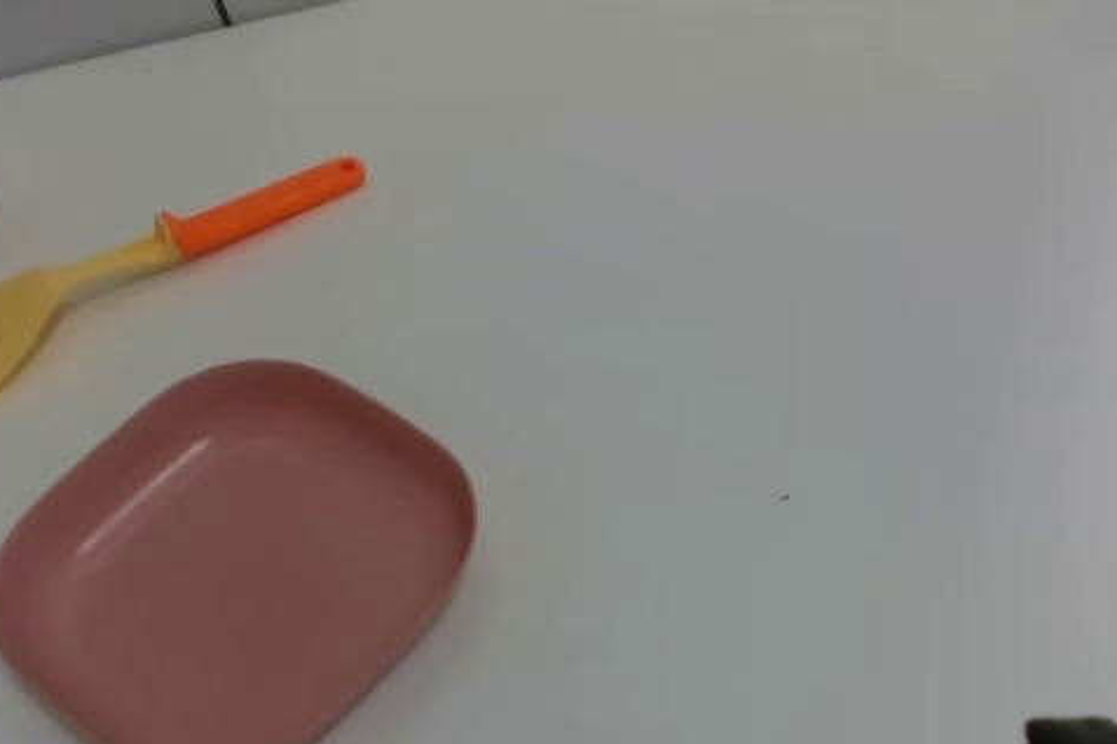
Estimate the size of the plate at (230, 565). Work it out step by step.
Real size ≈ 14.7 cm
Edges: (73, 727), (391, 409)
Size in the image = √((391 − 73)² + (727 − 409)²) = 450 px
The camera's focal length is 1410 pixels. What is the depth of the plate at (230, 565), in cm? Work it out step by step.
Depth = focal length × real size / size in the image = 1410 × 14.7 / 450 = 46.1 cm
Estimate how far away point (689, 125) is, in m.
0.586
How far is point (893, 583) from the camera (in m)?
0.434
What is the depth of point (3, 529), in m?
0.494
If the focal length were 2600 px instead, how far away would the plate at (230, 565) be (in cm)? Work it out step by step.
Depth = focal length × real size / size in the image = 2600 × 14.7 / 450 = 84.9 cm
